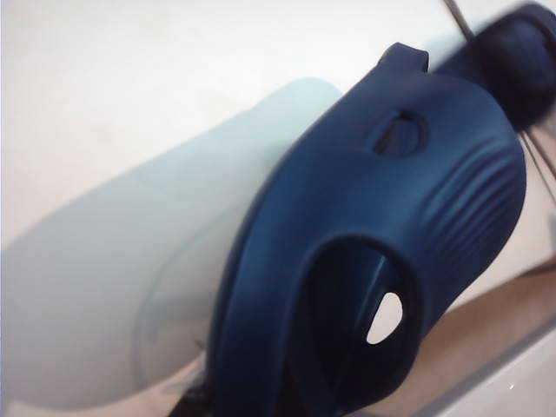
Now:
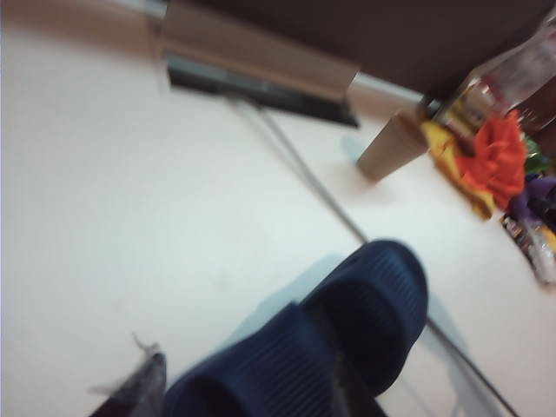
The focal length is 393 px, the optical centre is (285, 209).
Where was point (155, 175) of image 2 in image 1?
out of view
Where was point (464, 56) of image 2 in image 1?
out of view
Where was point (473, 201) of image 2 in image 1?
out of view
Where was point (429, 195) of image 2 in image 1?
out of view
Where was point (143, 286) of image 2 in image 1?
out of view
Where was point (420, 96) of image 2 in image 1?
out of view
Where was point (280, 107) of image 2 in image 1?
out of view
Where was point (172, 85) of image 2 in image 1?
out of view
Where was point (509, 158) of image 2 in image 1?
out of view
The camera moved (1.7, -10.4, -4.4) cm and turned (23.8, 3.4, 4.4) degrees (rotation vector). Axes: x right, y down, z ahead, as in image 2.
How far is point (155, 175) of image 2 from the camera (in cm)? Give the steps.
Same point in image 1: out of view, so can't triangulate
Depth ~ 42.5 cm
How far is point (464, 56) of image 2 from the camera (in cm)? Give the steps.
Same point in image 1: out of view, so can't triangulate
Depth ~ 82.5 cm
